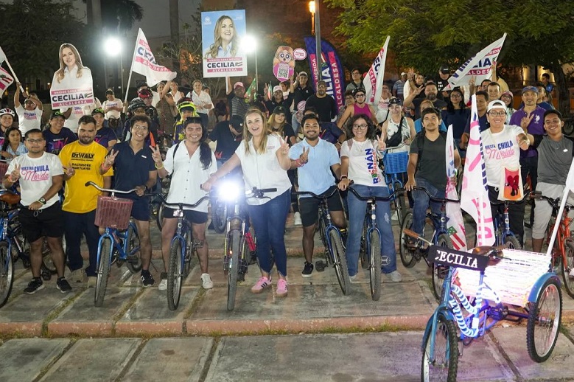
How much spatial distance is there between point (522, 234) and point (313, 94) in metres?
8.08

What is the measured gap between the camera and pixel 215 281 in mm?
8262

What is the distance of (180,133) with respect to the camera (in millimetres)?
11090

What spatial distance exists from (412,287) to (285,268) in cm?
148

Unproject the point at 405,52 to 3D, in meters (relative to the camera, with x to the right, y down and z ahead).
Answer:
(3.90, -4.54, 21.71)

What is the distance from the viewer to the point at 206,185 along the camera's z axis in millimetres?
7296

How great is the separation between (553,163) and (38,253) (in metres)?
6.25

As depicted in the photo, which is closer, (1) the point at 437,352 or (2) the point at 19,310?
(1) the point at 437,352

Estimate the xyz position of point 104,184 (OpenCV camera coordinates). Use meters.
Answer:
(-2.23, -0.08, 8.08)

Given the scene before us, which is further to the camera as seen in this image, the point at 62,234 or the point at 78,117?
the point at 78,117

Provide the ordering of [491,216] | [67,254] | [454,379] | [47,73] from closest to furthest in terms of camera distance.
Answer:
[454,379] → [491,216] → [67,254] → [47,73]

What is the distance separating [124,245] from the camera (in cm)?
810

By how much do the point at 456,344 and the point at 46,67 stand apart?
116ft

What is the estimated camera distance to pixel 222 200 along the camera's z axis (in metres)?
8.28

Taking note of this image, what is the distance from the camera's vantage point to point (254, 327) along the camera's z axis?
22.0 ft

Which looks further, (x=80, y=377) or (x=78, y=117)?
(x=78, y=117)

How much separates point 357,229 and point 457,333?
2.92m

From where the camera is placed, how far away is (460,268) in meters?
4.81

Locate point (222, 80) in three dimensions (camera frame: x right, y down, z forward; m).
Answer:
(-4.66, -8.06, 48.18)

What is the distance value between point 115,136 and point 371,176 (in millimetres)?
5325

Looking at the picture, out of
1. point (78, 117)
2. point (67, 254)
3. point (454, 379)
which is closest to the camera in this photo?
point (454, 379)

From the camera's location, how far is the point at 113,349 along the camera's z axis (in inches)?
249

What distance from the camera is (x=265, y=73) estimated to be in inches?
1822
